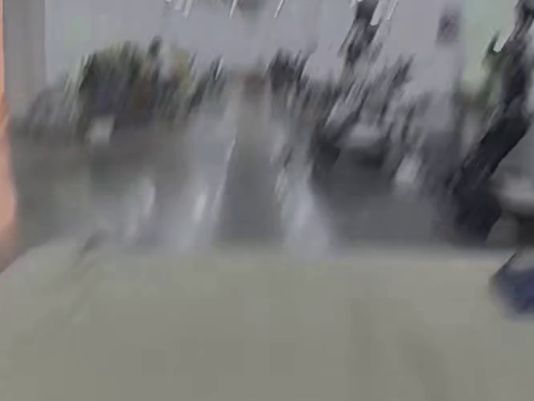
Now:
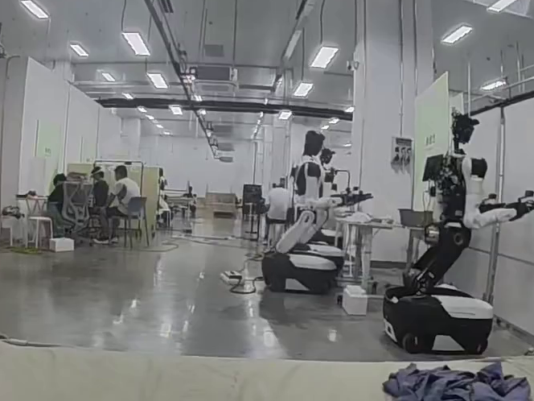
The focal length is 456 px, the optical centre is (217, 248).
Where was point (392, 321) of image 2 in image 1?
[455, 204]
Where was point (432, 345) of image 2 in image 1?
[491, 227]
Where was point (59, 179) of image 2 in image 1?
[90, 63]
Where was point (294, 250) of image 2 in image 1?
[343, 128]
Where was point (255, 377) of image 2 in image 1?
[370, 277]
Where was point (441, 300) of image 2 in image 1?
[501, 186]
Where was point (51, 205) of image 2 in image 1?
[84, 91]
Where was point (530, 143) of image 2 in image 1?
out of view
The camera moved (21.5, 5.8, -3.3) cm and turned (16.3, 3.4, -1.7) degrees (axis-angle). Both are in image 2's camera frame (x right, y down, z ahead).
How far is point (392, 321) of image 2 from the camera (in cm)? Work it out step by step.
In image 1: (455, 204)
Lens distortion: too large to triangulate
Depth by eye ≈ 278.2 cm
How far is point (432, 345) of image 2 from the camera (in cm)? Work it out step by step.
In image 1: (491, 227)
Lens distortion: too large to triangulate
Depth by eye ≈ 259.4 cm
